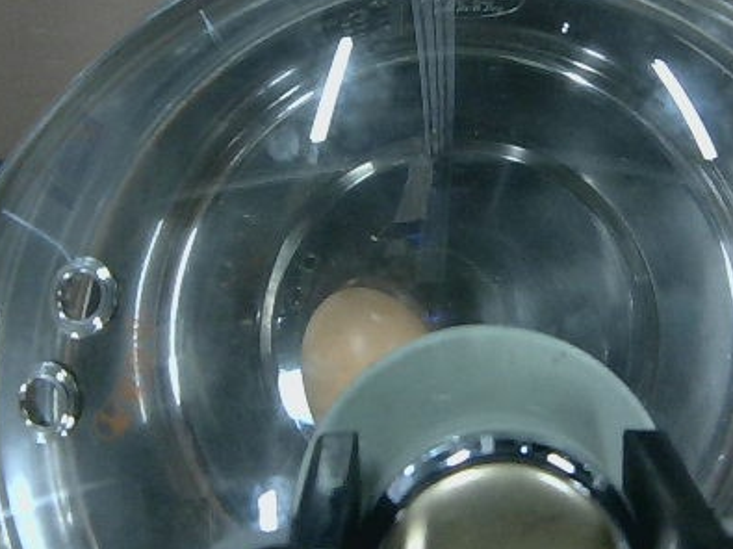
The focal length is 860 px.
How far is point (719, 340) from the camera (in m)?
0.278
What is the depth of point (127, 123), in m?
0.202
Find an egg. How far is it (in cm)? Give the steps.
Pixel: (360, 325)
Endpoints: (302, 376), (397, 298)
Size in the image = √((397 - 302)² + (376 - 298)²) = 123 px
Physical size ≈ 4.1 cm
Depth = focal length · physical size / size in the image = 860 · 4.1 / 123 = 28.7 cm
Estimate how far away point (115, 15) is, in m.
0.328
